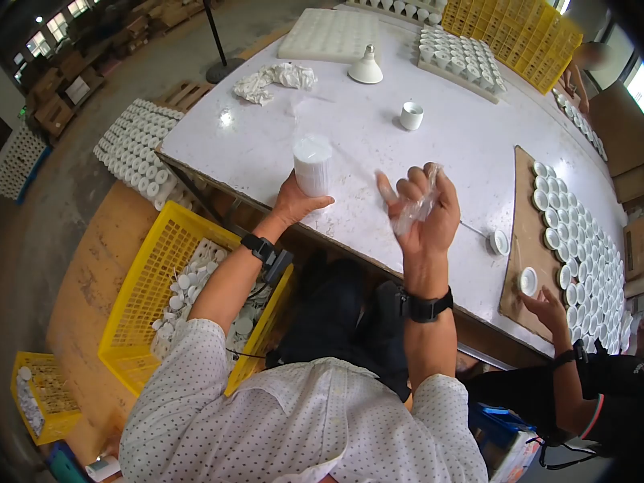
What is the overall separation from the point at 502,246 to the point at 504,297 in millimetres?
129

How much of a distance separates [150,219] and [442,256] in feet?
5.290

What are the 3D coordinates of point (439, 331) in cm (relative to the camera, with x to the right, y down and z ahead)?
(16.4, 12.4, 30.0)

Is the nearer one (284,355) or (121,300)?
(284,355)

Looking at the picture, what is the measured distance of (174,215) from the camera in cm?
90.6

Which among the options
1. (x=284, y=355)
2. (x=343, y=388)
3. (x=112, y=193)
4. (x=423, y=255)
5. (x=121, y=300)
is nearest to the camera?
(x=423, y=255)

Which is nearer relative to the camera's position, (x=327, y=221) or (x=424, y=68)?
(x=327, y=221)

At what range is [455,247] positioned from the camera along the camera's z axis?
521mm

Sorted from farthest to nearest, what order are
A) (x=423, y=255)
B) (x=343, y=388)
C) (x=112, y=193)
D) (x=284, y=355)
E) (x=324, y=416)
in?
(x=112, y=193) > (x=284, y=355) > (x=343, y=388) > (x=423, y=255) > (x=324, y=416)

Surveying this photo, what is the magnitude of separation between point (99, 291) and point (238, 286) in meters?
1.417

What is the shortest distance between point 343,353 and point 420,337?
23.6 centimetres

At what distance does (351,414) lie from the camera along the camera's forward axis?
0.237 m

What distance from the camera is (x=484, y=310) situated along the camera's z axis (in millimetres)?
475

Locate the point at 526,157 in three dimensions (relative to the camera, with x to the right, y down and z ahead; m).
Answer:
(0.742, -0.292, 0.620)

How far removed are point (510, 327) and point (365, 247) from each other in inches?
17.16

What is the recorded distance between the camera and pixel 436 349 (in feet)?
0.995

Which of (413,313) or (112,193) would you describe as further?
(112,193)

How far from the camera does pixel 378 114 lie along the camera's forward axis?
62.3cm

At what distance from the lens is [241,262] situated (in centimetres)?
38.1

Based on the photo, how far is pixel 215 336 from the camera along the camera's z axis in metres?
0.289

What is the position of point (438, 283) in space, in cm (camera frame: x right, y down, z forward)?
(14.9, 5.4, 28.9)

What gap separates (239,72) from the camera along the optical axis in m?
0.687

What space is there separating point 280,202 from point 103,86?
3401 mm
